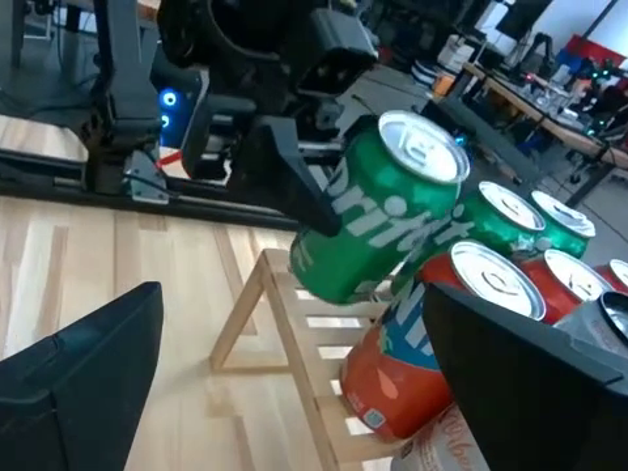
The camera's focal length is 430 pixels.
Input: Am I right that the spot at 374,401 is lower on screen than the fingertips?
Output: yes
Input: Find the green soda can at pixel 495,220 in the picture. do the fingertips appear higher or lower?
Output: lower
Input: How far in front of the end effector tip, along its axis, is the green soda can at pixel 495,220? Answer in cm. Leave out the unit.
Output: 18.6
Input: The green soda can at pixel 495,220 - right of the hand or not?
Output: yes
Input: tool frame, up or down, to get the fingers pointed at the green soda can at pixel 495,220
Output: down
